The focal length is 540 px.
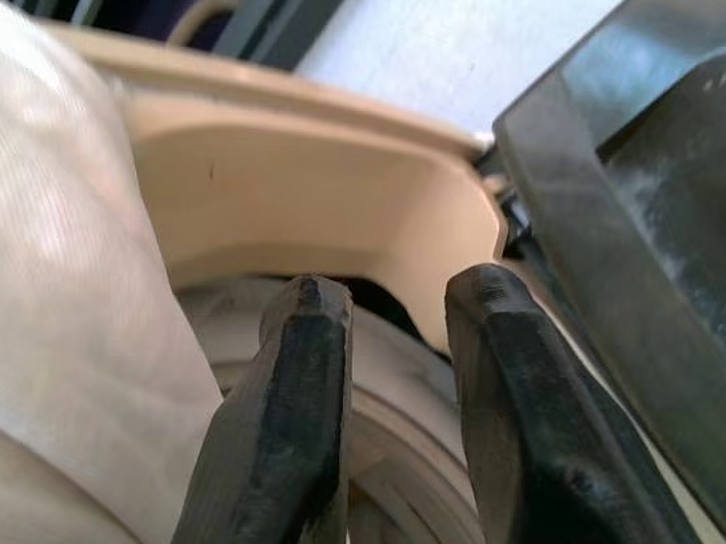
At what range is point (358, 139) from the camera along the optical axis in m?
0.26

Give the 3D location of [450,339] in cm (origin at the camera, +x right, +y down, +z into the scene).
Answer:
(1.6, 1.2, 9.9)

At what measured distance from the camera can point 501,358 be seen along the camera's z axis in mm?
68

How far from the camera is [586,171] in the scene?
30.2cm

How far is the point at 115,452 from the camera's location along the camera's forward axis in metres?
0.09

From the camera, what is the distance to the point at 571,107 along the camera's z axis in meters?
0.31

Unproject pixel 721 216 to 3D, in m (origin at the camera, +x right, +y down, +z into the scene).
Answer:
(0.178, -0.028, 0.265)

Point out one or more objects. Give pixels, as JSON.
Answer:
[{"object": "cloth", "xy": [44, 314]}]

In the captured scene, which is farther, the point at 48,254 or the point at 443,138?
the point at 443,138

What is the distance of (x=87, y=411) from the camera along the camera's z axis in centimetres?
8.4

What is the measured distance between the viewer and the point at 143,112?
0.18 metres

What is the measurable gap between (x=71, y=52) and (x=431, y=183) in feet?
0.68

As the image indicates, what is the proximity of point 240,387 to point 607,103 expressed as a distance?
29.1 centimetres

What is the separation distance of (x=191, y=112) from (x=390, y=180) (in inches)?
5.04

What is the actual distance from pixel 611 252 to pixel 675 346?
57 millimetres

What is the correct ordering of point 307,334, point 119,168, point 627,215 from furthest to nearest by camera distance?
1. point 627,215
2. point 119,168
3. point 307,334

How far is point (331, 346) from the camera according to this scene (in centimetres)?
7.1

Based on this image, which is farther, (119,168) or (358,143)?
(358,143)
